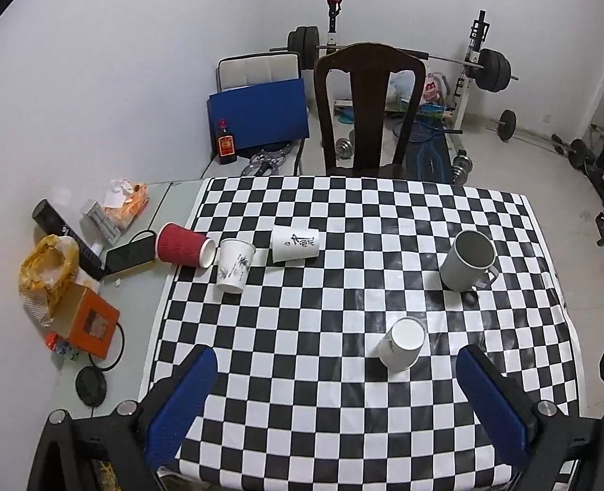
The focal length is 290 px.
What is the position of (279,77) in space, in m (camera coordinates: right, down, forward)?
(-0.119, -0.765, 1.163)

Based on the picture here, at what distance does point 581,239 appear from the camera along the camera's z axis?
129.6 cm

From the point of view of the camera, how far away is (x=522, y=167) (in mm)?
1728

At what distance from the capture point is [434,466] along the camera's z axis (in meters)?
0.32

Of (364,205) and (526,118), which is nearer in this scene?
(364,205)

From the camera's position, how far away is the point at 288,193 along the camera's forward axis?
0.67 m

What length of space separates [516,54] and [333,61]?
6.007 feet

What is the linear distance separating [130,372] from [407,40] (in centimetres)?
235.2

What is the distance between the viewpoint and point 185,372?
8.8cm

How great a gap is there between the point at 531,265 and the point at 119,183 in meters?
1.03

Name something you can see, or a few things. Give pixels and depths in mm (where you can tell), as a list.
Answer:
- grey mug [469,261]
- red paper cup [185,245]: 535 mm
- dark wooden chair [369,111]: 993 mm
- blue panel [259,112]: 1195 mm
- orange box [89,321]: 437 mm
- checkered table [313,366]: 445 mm

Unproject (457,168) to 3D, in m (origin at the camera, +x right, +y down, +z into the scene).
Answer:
(0.951, -0.495, 1.570)

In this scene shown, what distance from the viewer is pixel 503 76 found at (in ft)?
4.24

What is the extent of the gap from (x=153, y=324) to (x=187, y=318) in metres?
0.08

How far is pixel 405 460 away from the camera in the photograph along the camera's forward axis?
13.13 inches

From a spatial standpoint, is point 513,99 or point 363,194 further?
point 513,99

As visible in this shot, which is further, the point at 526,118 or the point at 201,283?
the point at 526,118

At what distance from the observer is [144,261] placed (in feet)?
1.91
